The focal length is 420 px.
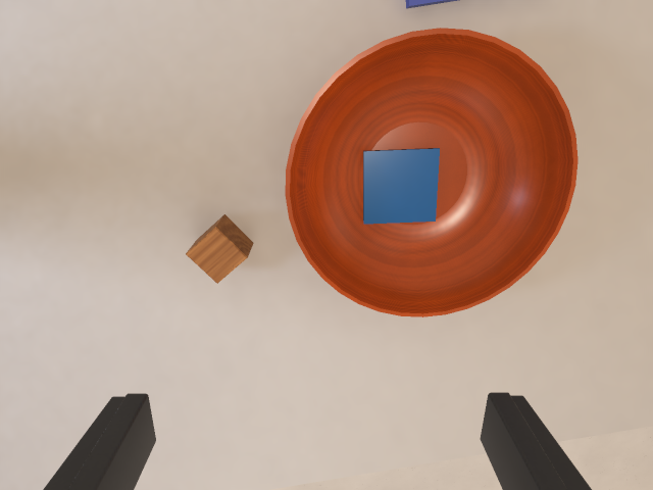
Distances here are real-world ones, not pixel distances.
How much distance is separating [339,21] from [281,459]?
0.402 metres

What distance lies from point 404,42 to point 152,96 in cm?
18.1

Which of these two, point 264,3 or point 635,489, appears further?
point 635,489

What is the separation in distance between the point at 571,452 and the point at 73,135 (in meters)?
1.568

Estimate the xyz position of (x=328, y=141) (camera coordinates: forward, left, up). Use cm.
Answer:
(30.1, -0.1, 7.3)

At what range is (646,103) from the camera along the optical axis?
1.030ft

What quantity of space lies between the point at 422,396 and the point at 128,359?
0.277m

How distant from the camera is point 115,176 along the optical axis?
327mm

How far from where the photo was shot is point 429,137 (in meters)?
0.316

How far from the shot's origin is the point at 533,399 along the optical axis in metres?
0.410

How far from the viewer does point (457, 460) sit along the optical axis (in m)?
1.330

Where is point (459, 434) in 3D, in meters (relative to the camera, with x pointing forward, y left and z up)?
(0.425, -0.133, -0.189)

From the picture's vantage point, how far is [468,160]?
0.323 metres

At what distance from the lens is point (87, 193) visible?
332mm

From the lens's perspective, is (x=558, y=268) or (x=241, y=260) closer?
(x=241, y=260)

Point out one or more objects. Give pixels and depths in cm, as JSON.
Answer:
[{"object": "block", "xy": [220, 249], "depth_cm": 31.5}, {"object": "bowl", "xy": [480, 179], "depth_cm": 32.7}, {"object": "tile", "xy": [400, 185], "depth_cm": 32.3}]

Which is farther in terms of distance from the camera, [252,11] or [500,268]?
[500,268]

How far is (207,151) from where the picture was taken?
322 mm
